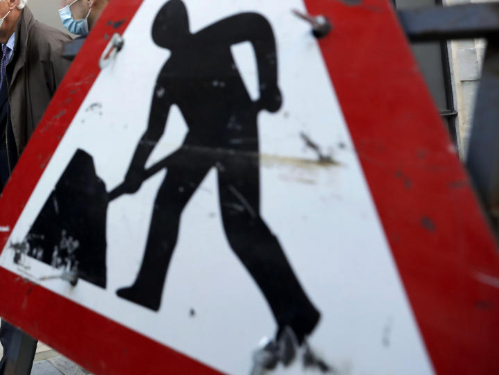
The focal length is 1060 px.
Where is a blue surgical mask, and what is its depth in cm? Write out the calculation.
Pixel: (73, 21)
Edges: (68, 3), (82, 35)
Size in pixels = sqrt((82 - 68)^2 + (35 - 3)^2) = 35 px
Actual size ≈ 14.0 cm
Distance from the camera = focal length * actual size / size in pixels = 1060 * 14.0 / 35 = 424.0 cm
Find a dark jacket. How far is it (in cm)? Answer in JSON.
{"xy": [23, 90], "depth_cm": 426.5}
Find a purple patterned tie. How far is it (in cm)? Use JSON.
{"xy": [4, 64], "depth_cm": 445.6}
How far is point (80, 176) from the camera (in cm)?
281.2
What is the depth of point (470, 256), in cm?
225.9
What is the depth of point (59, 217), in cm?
283.9
